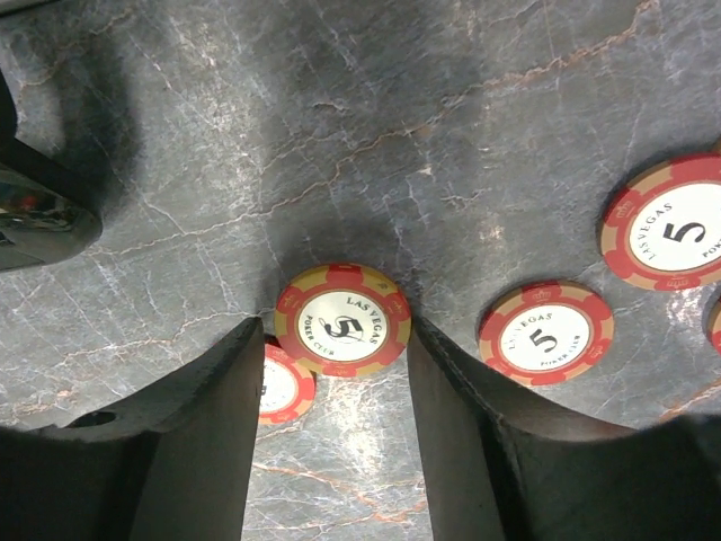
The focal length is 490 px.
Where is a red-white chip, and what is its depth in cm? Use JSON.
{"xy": [548, 327], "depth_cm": 14.6}
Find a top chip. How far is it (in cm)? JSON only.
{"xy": [690, 220], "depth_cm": 12.1}
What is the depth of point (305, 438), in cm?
18.5
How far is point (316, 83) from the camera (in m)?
0.114
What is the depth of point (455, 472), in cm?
8.9
